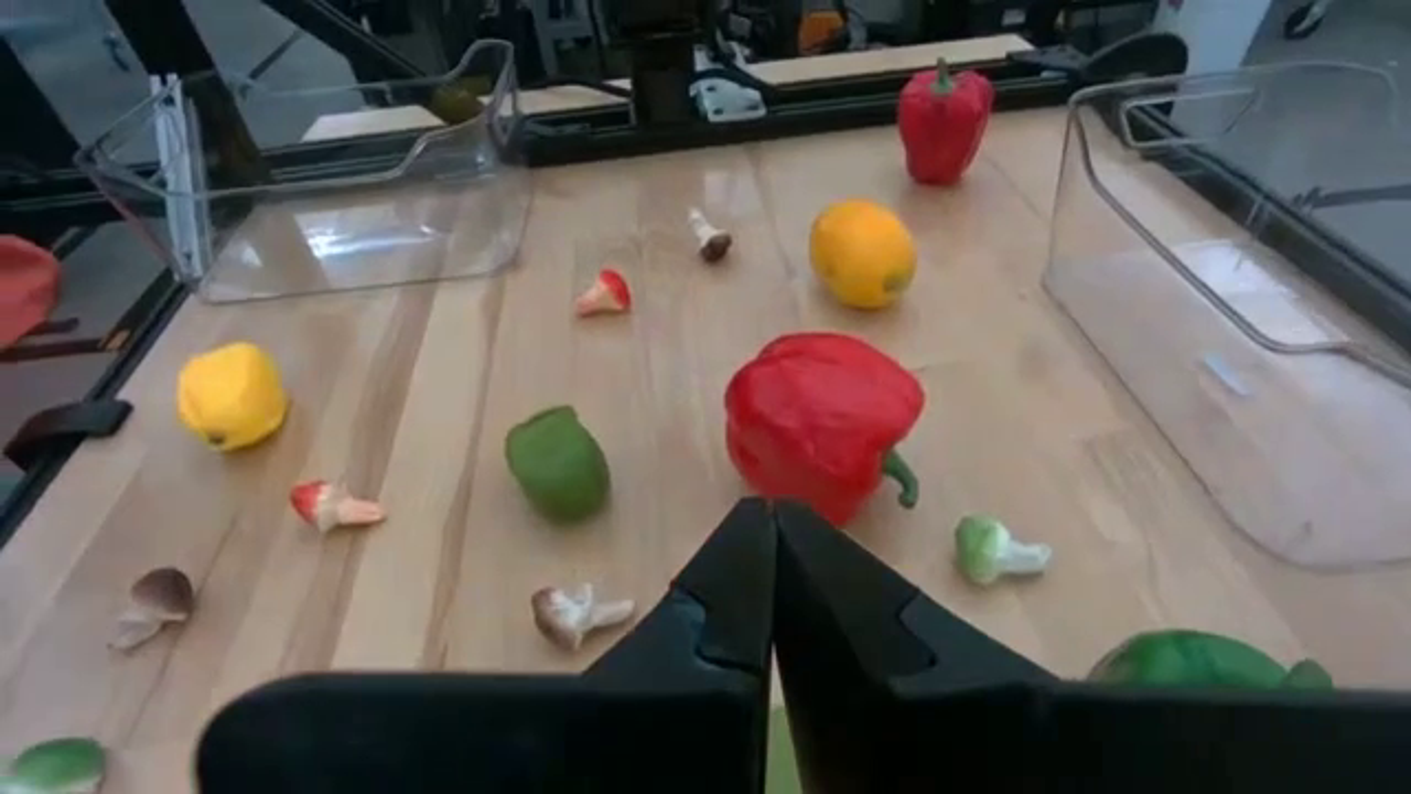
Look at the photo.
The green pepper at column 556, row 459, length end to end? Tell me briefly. Looks like 2.1 inches.
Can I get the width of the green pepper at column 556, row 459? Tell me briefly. Looks like 1.5 inches.
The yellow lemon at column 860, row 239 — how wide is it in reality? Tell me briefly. That'd be about 2.6 inches.
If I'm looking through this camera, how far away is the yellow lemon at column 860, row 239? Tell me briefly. Roughly 16.1 inches from the viewpoint.
